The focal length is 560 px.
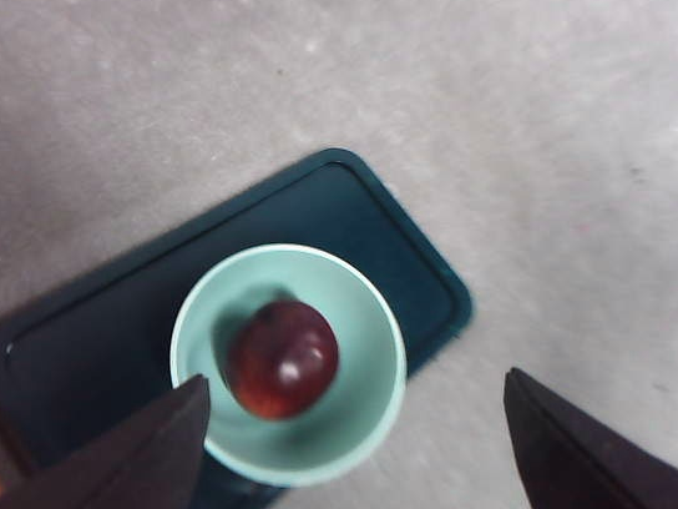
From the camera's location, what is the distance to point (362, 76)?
1.527 feet

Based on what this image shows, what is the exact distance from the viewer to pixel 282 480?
271mm

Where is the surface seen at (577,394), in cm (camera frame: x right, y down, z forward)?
(17.0, 10.0, 39.9)

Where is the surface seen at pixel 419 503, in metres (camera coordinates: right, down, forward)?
(0.048, 0.149, 0.340)

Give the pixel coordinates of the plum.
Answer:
(282,359)

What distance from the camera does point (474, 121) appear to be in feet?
1.57

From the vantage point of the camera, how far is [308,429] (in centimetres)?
32.7

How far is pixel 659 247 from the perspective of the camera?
18.93 inches

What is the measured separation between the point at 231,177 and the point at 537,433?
324 millimetres

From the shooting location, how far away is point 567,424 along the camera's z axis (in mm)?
94

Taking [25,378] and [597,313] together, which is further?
[597,313]

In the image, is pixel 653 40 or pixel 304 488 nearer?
pixel 304 488

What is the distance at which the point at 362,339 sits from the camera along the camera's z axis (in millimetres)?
337

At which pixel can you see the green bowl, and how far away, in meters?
[374,401], 0.314 meters

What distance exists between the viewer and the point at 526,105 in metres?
0.51

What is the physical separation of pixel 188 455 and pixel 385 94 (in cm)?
39.9

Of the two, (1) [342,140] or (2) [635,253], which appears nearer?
(1) [342,140]

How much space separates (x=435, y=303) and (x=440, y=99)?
189 mm

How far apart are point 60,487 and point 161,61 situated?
1.274 feet
